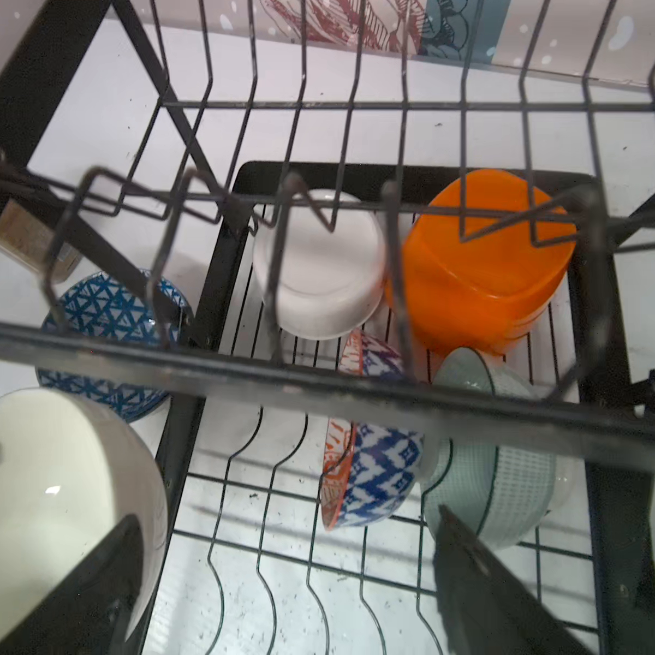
Suppose the image is mirrored across its horizontal midline. Is the orange bowl at (483, 285) then left or right of centre? right
Does dragging the orange bowl at (483, 285) rightward take it away from the middle of the image? yes
